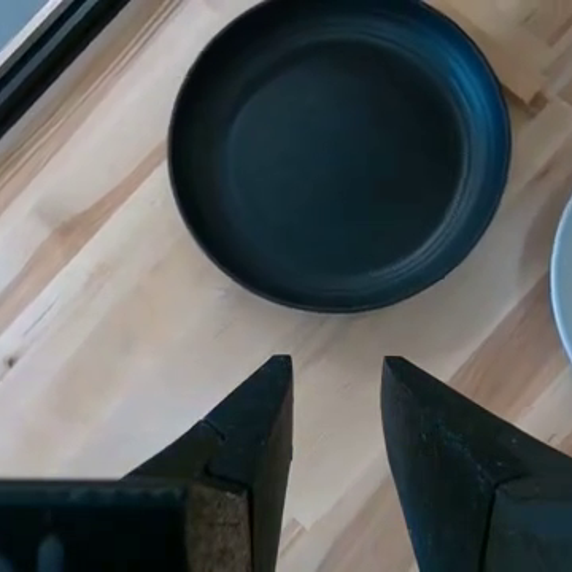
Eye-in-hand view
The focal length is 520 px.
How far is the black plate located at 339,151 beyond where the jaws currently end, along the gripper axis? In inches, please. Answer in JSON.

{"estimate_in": 9.0}

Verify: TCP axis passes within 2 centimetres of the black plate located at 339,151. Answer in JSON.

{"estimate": false}

